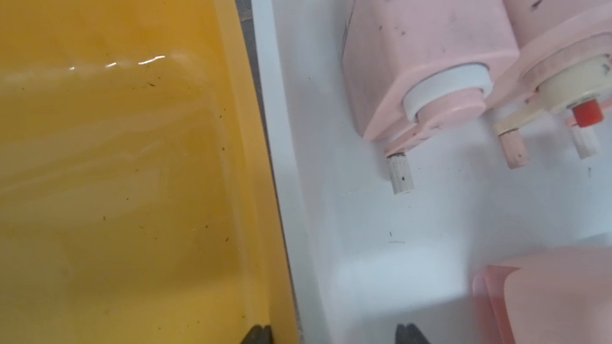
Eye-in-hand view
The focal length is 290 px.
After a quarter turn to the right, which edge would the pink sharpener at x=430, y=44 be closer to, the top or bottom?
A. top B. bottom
B

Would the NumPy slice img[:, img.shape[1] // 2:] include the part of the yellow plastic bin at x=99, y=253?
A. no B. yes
A

